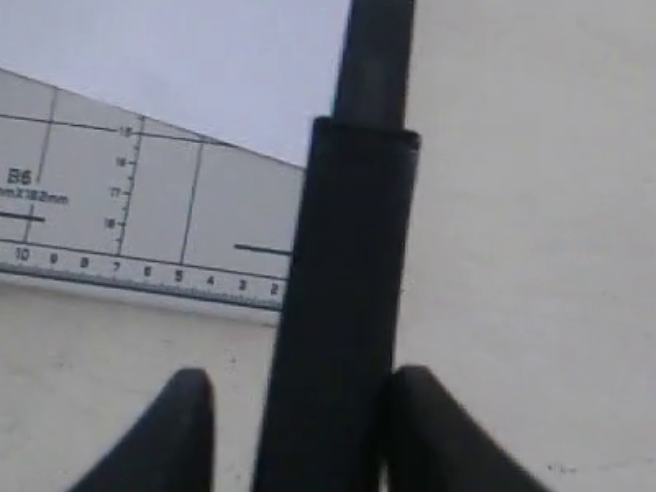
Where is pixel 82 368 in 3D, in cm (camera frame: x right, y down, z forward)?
(-8.7, 4.3, 28.6)

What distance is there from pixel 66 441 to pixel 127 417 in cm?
2.2

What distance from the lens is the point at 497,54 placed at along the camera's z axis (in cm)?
30.0

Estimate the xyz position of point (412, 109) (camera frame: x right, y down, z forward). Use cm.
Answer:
(3.1, -5.1, 29.8)

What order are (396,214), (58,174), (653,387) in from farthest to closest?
(653,387)
(58,174)
(396,214)

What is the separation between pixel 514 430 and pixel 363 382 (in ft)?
0.61

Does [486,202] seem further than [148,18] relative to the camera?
Yes

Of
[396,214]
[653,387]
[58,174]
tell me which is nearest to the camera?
[396,214]

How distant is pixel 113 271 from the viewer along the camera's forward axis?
0.25 metres

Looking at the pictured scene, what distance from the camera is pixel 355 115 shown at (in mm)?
117

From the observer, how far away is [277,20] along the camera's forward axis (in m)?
0.26

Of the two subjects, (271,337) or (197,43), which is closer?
(197,43)

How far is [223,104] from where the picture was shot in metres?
0.26

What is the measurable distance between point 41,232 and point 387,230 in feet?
0.57

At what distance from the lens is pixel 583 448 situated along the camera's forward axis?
27.7cm

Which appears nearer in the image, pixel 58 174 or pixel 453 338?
pixel 58 174

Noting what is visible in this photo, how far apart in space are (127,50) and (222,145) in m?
0.05

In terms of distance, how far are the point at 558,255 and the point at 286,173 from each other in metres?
0.10

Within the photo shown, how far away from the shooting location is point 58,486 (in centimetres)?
27.9

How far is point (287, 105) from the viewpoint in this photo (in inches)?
10.17

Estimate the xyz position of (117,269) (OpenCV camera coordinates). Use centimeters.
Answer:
(-6.6, 0.7, 25.2)

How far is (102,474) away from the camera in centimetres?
8.6

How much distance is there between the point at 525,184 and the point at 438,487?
21.9 cm
